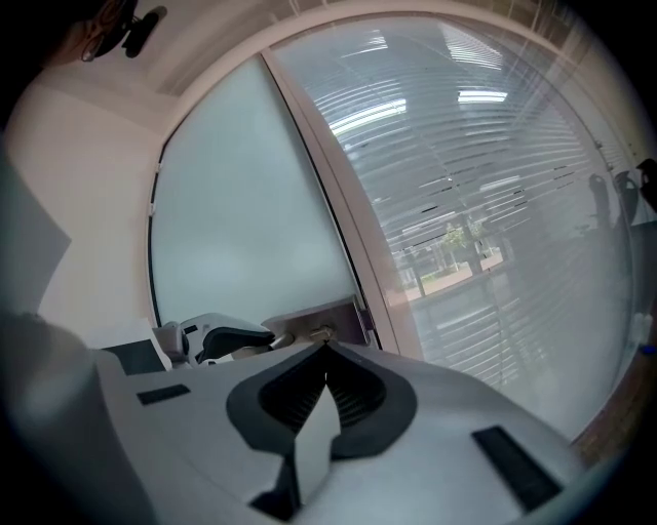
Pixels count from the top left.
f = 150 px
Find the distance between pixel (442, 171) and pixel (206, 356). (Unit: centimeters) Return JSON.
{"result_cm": 40.9}
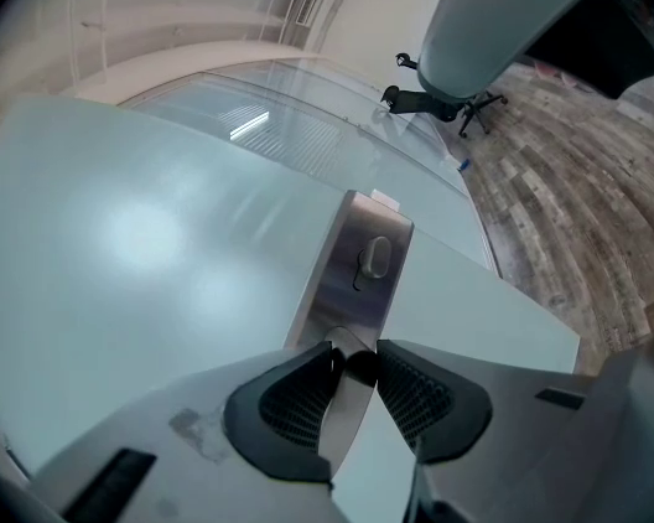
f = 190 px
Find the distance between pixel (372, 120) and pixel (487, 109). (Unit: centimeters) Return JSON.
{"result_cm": 134.2}
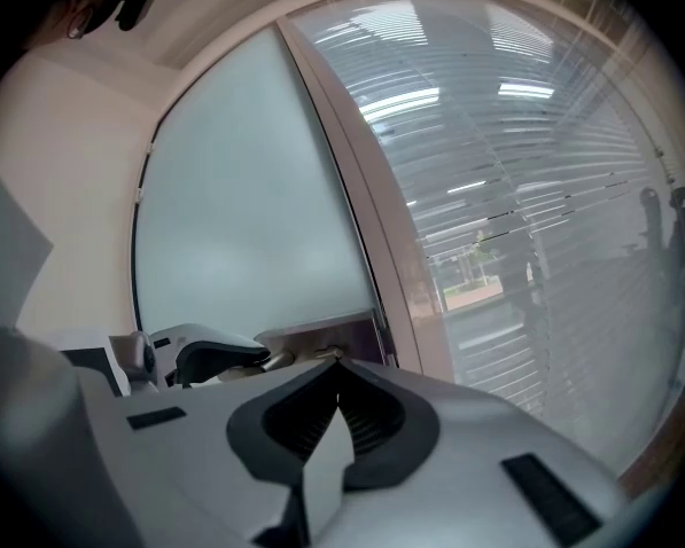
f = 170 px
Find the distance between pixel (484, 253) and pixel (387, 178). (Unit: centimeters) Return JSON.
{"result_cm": 14.9}
